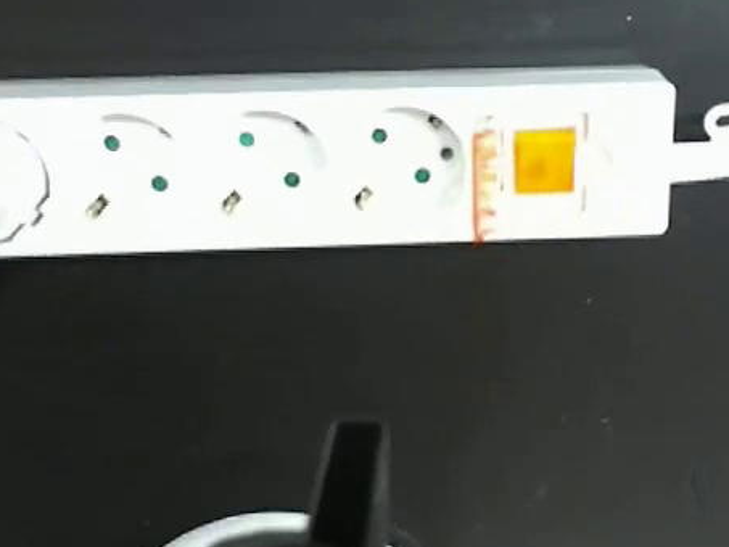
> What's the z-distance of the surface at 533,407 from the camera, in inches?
It's 17.1in away.
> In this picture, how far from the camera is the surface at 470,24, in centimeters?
About 39.2cm from the camera.
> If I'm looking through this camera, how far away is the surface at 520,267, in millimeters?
I'd estimate 418mm.
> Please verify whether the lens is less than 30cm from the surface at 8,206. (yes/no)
No.
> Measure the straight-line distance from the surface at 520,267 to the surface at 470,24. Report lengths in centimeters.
About 8.6cm.
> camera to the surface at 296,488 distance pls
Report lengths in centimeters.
About 44.4cm.
